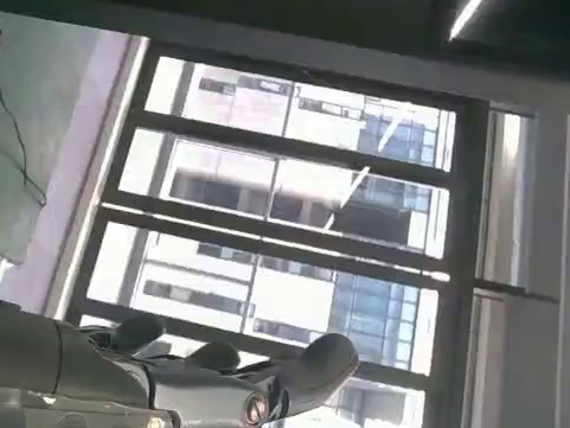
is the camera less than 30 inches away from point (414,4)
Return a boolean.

true

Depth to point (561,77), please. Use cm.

37.2 centimetres

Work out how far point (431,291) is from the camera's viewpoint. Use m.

2.692 metres

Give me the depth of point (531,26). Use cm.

38.1 centimetres

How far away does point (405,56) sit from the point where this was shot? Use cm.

37.1 centimetres

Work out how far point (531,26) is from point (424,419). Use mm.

2450 millimetres

